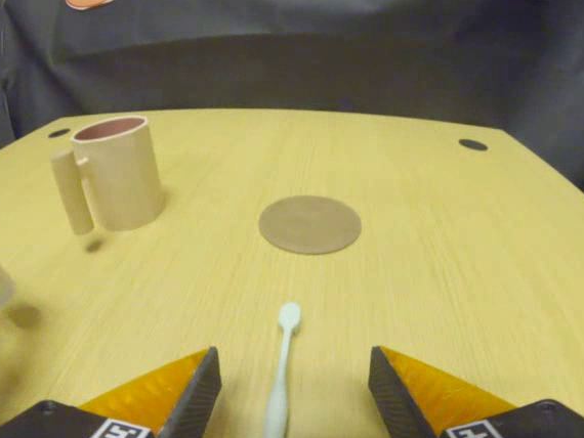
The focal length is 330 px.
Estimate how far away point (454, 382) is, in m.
0.10
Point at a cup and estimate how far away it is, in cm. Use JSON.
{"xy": [119, 171], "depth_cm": 26.4}
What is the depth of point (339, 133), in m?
0.52
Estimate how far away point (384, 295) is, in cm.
22.8
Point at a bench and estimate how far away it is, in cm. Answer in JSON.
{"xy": [510, 265], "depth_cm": 24.5}
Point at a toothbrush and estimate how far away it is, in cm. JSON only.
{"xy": [273, 430], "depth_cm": 13.4}
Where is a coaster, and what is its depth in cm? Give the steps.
Pixel: (309, 224)
Endpoints: (258, 225), (361, 225)
Apparent size = 361 - 258 = 103 px
Actual size ~ 9.6 cm
Depth = focal length * actual size / apparent size = 330 * 9.6 / 103 = 30.8 cm
